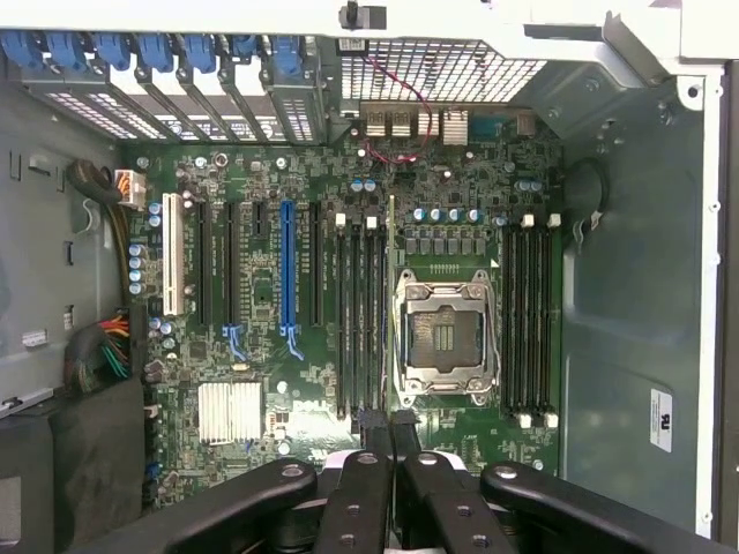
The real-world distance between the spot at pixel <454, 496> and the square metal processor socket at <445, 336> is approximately 0.255 meters.
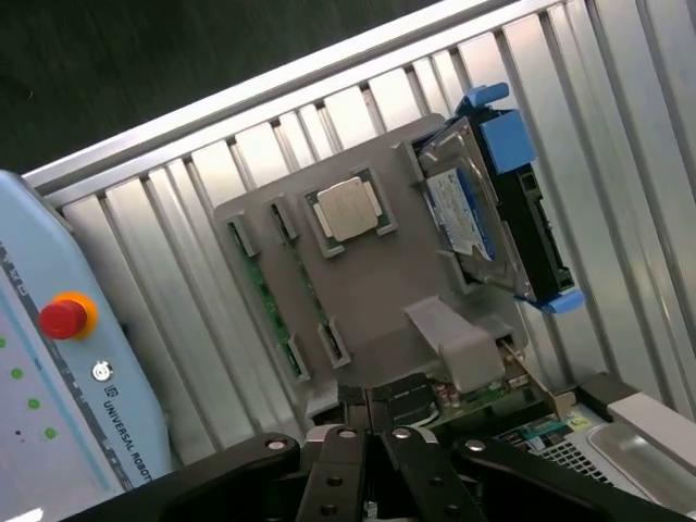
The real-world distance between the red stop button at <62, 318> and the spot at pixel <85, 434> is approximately 0.108 meters.
